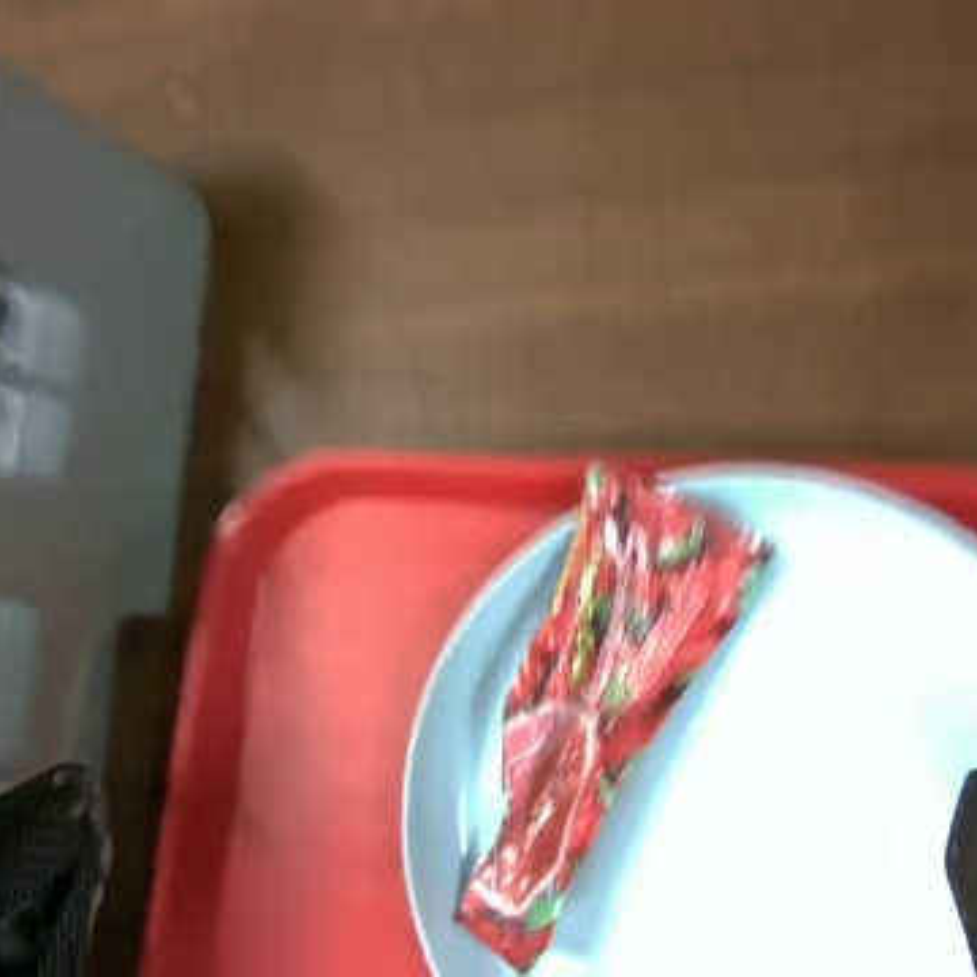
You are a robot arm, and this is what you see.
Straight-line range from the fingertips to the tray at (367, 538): eight inches.
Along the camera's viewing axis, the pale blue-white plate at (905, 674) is nine inches out.
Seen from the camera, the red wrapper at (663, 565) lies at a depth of ten inches.
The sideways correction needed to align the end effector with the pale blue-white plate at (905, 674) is four inches to the right.
